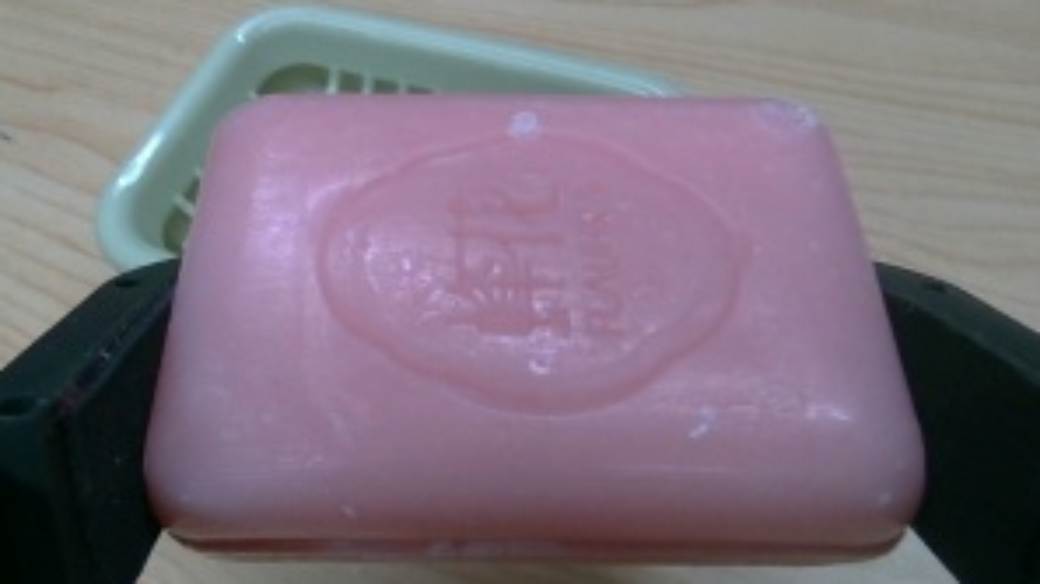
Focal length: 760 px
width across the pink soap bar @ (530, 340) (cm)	5
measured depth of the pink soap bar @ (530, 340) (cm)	8
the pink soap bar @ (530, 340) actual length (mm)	73
